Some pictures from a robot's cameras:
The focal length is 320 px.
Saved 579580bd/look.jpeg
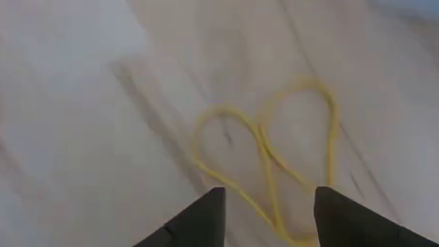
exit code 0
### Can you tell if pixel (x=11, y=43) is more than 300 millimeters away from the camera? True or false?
false

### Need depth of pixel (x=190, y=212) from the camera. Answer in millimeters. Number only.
83

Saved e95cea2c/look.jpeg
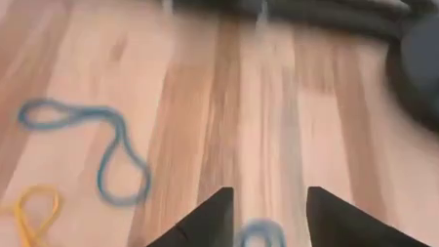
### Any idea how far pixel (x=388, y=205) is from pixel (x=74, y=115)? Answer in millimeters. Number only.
275

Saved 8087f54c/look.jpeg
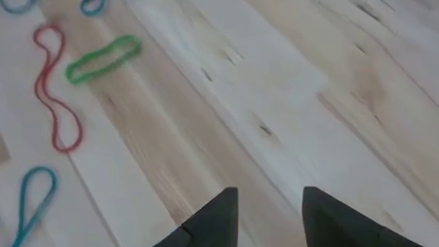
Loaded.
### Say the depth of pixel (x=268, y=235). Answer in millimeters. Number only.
227

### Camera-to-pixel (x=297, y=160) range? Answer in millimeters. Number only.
248

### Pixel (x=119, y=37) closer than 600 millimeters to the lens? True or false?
true

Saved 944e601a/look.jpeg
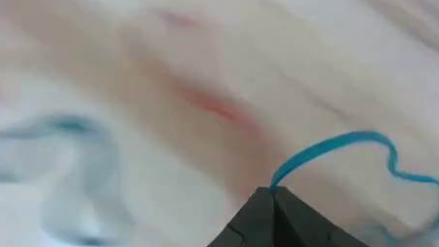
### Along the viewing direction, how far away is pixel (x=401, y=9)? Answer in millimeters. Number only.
134

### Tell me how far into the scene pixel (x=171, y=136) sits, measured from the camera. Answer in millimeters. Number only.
168

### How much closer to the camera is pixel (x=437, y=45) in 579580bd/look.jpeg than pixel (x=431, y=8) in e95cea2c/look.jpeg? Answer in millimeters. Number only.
279

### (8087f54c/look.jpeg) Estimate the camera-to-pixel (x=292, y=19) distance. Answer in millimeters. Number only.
309

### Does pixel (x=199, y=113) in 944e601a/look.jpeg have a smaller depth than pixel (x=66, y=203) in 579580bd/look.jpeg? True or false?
false

